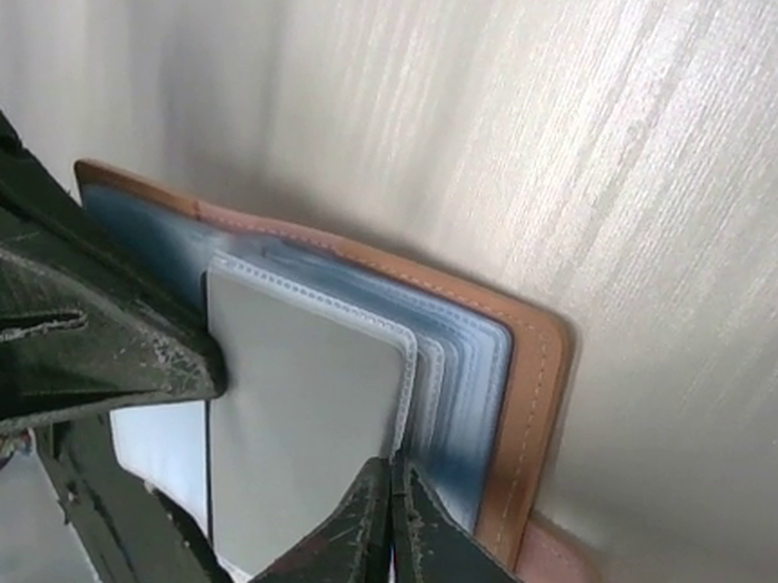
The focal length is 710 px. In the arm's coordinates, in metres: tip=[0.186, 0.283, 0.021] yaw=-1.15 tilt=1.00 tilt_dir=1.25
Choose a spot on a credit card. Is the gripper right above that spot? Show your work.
Credit card: pixel (307, 414)
Spot straight below the gripper: (433, 458)
Error right in the image ≈ -0.021 m
Error up in the image ≈ 0.008 m
Image right, in the arm's axes = (cos(yaw), sin(yaw)) = (cos(-1.15), sin(-1.15)) = (0.408, -0.913)
Image up, in the arm's axes = (-sin(yaw), cos(yaw)) = (0.913, 0.408)
Move = error right * image right + error up * image up = -0.021 * (0.408, -0.913) + 0.008 * (0.913, 0.408) = (-0.001, 0.022) m
Goal = tip + move = (0.186, 0.283) + (-0.001, 0.022) = (0.185, 0.305) m
Length of the move = sqrt((-0.001)^2 + 0.022^2) = 0.022 m
Lined up (within 0.02 m)? 0.022 >= 0.02, so no
